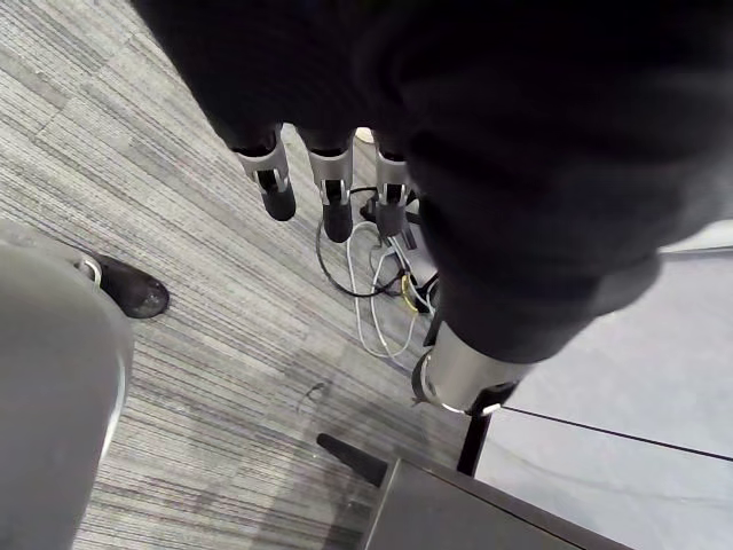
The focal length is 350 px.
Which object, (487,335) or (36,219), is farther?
(36,219)

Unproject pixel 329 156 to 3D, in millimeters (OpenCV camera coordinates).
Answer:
(-18, -48, 130)

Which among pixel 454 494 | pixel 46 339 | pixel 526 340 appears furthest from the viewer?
pixel 454 494

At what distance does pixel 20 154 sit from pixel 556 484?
39.89 inches

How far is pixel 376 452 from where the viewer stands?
2.316 feet

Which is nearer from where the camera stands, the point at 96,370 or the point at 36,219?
the point at 96,370

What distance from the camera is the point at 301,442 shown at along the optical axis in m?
0.614

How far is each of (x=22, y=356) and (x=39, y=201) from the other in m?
0.437

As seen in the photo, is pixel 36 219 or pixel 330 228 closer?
pixel 330 228

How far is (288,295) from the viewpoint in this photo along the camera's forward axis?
24.35 inches

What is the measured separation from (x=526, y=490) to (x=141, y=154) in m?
0.924

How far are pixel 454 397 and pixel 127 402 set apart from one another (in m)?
0.545

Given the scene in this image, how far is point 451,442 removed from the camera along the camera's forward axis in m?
0.836

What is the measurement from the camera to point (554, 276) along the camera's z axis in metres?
0.056

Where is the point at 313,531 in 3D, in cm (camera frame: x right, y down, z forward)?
(-11.5, 43.8, 61.4)

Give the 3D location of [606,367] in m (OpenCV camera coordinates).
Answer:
(0.489, 0.176, 0.741)

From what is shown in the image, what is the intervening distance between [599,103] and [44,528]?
0.238m

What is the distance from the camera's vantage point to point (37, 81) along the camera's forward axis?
1.431 feet

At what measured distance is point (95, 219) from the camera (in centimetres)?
46.4

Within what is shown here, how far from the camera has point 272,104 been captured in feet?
0.233

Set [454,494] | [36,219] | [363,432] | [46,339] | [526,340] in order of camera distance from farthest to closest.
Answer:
1. [363,432]
2. [36,219]
3. [454,494]
4. [46,339]
5. [526,340]

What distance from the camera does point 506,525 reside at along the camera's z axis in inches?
12.69

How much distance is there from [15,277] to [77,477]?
9.3 cm
